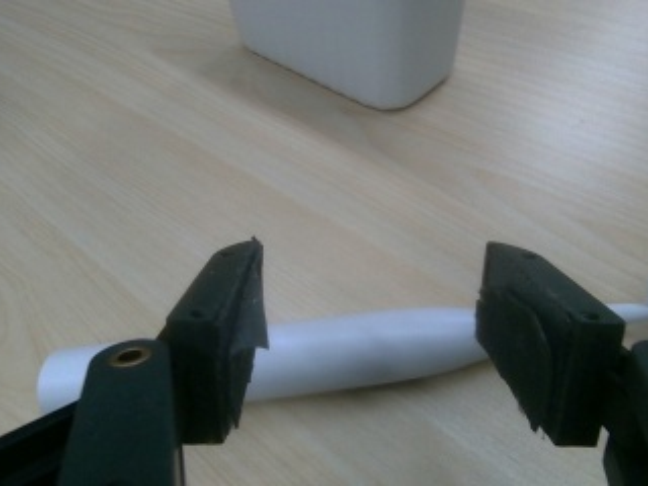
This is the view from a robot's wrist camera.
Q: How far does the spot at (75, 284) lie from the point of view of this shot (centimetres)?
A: The camera is 19.6 centimetres from the spot at (75, 284).
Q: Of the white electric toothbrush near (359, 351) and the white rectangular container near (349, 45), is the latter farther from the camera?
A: yes
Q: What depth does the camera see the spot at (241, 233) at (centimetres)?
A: Around 20.4 centimetres.
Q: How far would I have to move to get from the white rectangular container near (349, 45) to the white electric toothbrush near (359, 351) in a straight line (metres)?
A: That's roughly 0.159 metres.
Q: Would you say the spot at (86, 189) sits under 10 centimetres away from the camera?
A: no
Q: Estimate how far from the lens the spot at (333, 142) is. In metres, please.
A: It's about 0.236 metres away.
